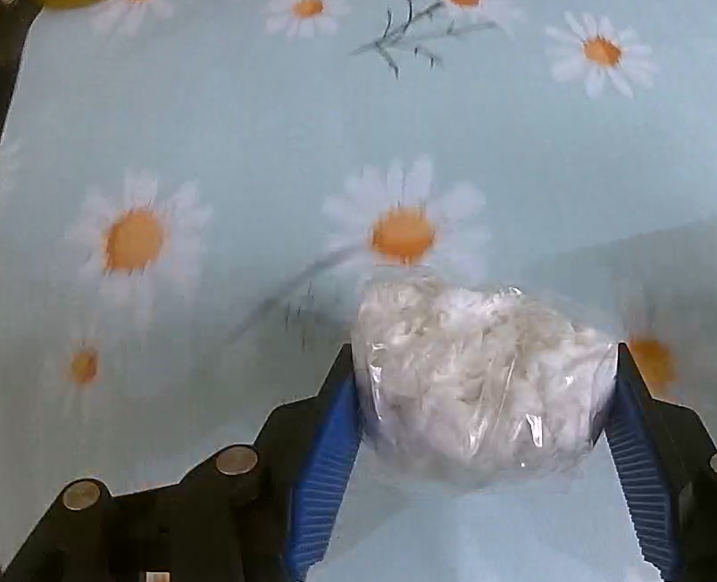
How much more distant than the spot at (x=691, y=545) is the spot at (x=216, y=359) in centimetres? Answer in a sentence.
The difference in camera distance, the spot at (x=216, y=359) minus the spot at (x=691, y=545), is 12.7 cm.

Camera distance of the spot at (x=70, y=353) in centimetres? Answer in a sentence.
Measured from the camera, the spot at (x=70, y=353) is 19.2 cm away.

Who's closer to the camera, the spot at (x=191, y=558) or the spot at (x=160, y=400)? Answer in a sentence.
Depth-wise, of the spot at (x=191, y=558) and the spot at (x=160, y=400), the nearer is the spot at (x=191, y=558).

